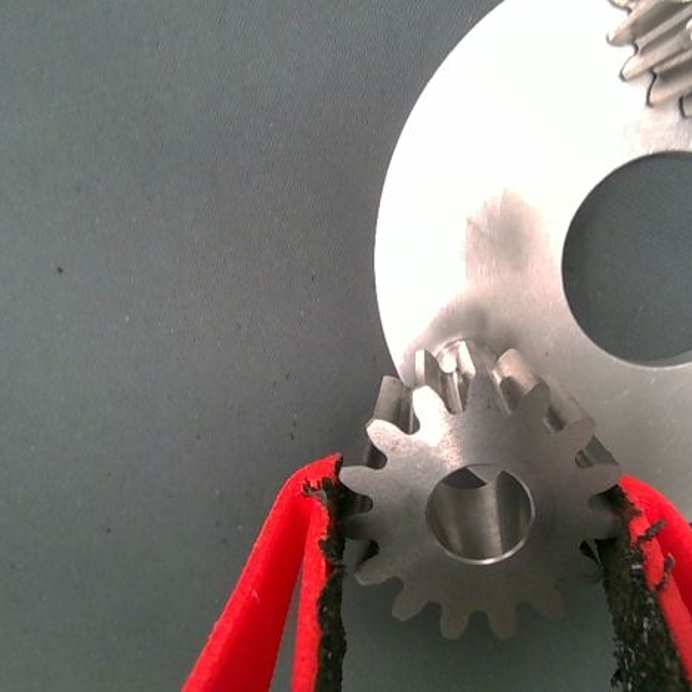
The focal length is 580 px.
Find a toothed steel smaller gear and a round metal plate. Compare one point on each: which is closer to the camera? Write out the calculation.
Toothed steel smaller gear: pixel (484, 414), depth ≈ 8.1 cm
Round metal plate: pixel (527, 116), depth ≈ 12.9 cm
Depths: 8.1 < 12.9
Closer: toothed steel smaller gear
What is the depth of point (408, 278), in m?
0.14
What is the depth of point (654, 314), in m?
0.15
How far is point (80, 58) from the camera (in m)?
0.13
